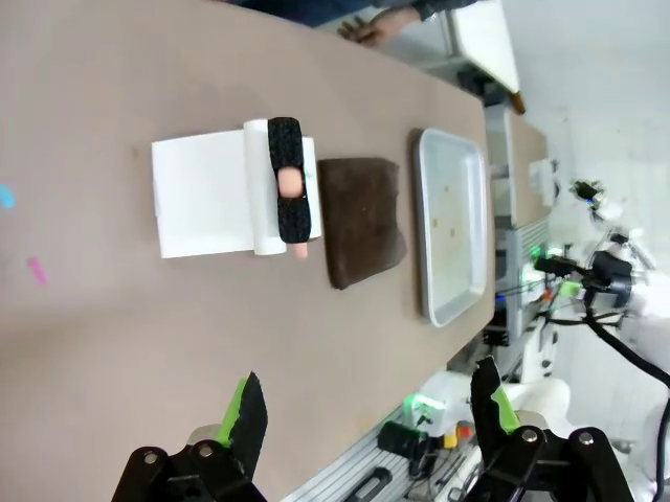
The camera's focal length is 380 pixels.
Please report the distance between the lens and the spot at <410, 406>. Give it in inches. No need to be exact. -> 36 inches.
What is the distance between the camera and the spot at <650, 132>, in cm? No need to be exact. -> 237 centimeters.
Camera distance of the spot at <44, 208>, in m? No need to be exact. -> 0.23 meters.
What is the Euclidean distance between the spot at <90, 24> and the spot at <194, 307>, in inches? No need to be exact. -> 11 inches.
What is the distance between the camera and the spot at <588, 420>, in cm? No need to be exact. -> 303 centimeters.
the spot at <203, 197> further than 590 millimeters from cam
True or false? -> False.
